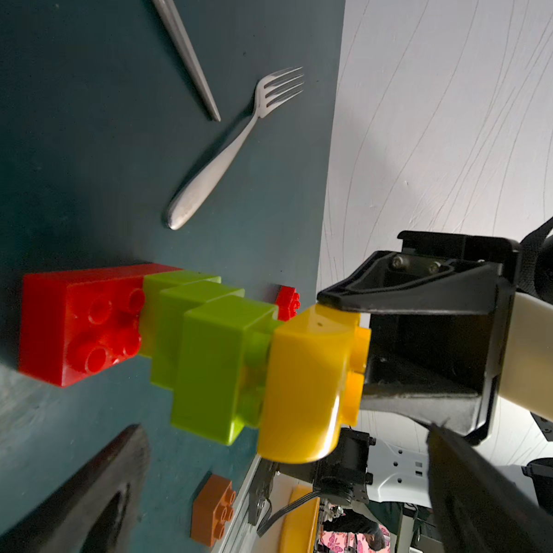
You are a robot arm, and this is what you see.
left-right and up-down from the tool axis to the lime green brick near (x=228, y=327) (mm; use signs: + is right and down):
(-17, -36)
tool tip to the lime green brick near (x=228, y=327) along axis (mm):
7
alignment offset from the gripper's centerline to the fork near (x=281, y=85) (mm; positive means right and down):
(-8, -99)
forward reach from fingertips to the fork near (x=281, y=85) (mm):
264
